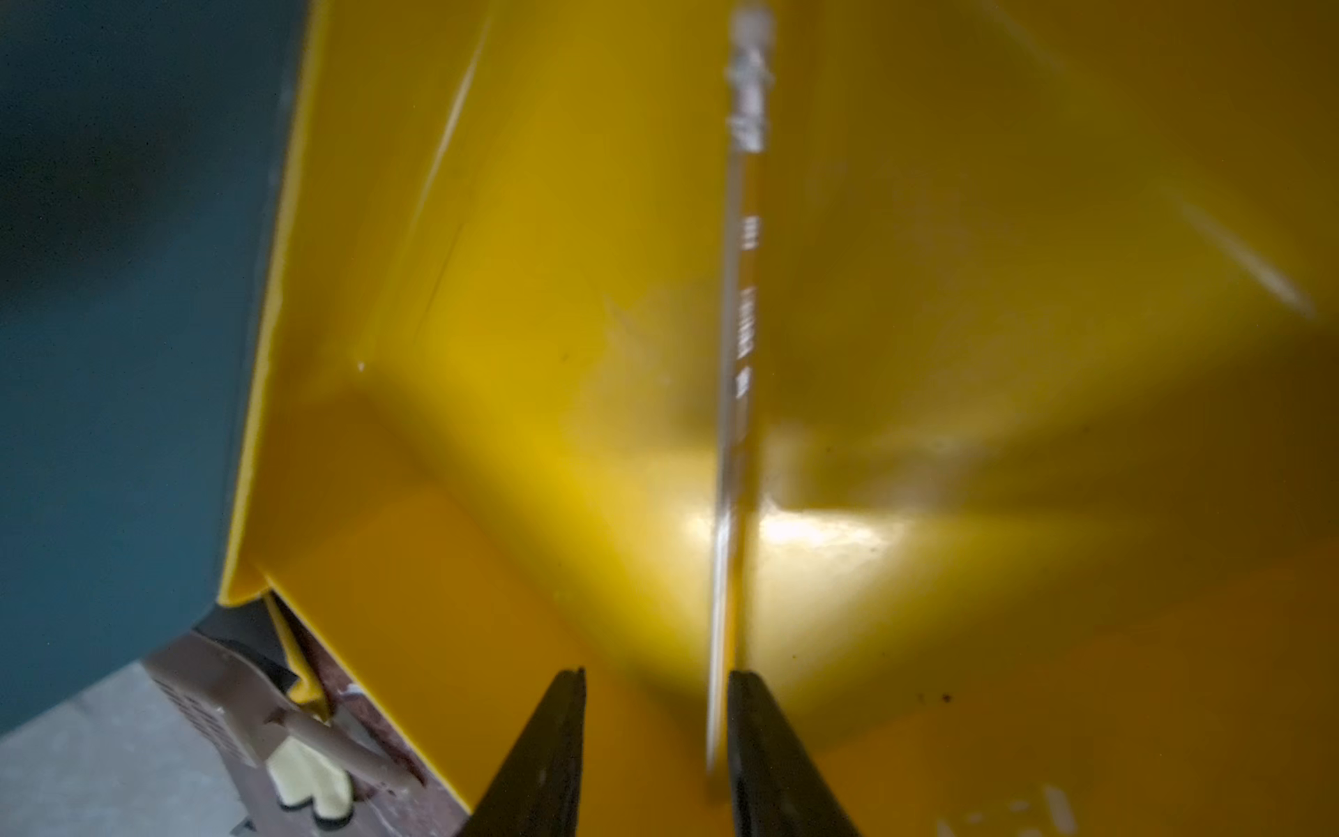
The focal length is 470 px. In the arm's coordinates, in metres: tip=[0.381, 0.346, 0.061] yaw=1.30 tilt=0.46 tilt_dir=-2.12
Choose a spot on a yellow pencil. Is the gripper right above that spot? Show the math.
Yellow pencil: pixel (740, 328)
Where the gripper would land: (722, 570)
Error right in the picture ≈ 0.002 m
Error up in the picture ≈ 0.062 m
Picture right, in the arm's axes = (cos(yaw), sin(yaw)) = (cos(1.30), sin(1.30)) = (0.267, 0.964)
Picture up, in the arm's axes = (-sin(yaw), cos(yaw)) = (-0.964, 0.267)
Move = error right × picture right + error up × picture up = 0.002 × (0.267, 0.964) + 0.062 × (-0.964, 0.267) = (-0.059, 0.018) m
Target = tip + move = (0.381, 0.346) + (-0.059, 0.018) = (0.322, 0.364) m
Length of the move = √((-0.059)² + 0.018²) = 0.062 m
Lined up (within 0.02 m)? 0.062 ≥ 0.02, so no
